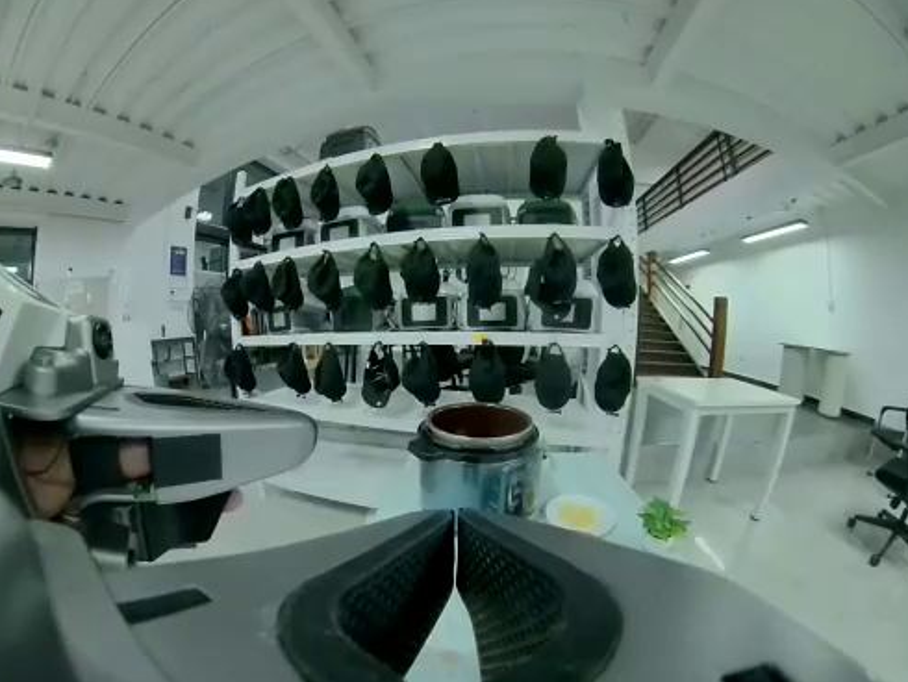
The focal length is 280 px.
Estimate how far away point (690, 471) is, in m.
1.663
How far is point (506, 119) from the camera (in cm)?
164.1
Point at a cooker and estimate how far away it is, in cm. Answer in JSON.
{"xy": [477, 454], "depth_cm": 46.8}
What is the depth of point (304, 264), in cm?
123.9
